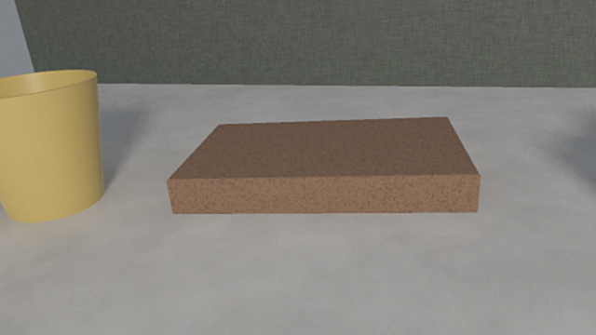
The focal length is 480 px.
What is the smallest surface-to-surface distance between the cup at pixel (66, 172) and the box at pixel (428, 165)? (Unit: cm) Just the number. 6
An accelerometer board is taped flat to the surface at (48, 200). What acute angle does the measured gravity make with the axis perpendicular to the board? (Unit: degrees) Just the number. 81
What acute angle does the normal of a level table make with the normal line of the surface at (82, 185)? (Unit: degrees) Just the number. 81
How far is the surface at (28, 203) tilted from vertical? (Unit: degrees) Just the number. 9
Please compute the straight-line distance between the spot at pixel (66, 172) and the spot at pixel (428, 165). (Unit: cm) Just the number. 22
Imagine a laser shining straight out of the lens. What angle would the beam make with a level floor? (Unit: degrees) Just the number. 22
